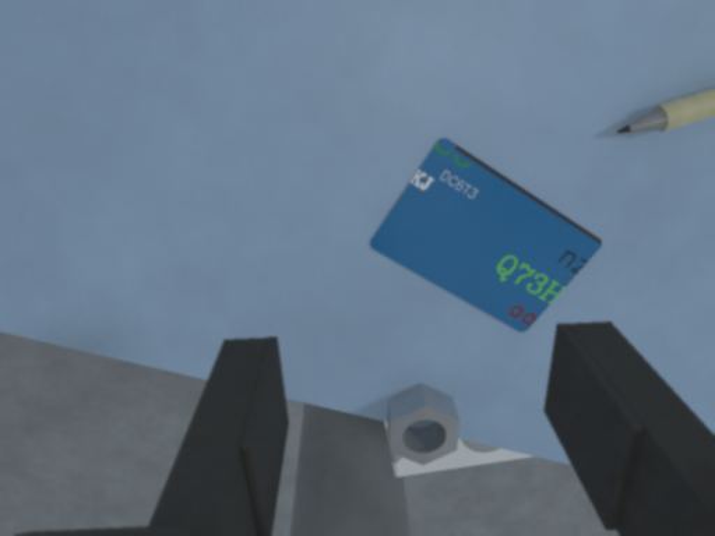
**Question:** Depth check: which is nearer the camera, the card near (483, 237) or the nut near (428, 436)?
A. the card B. the nut
**Answer:** A. the card

**Question:** Okay, point (240, 52) versus point (32, 289): which one's closer to the camera?
A. point (240, 52) B. point (32, 289)
**Answer:** A. point (240, 52)

**Question:** Is point (77, 401) at less than 0.72 meters from the camera?
A. Yes B. No
**Answer:** B. No

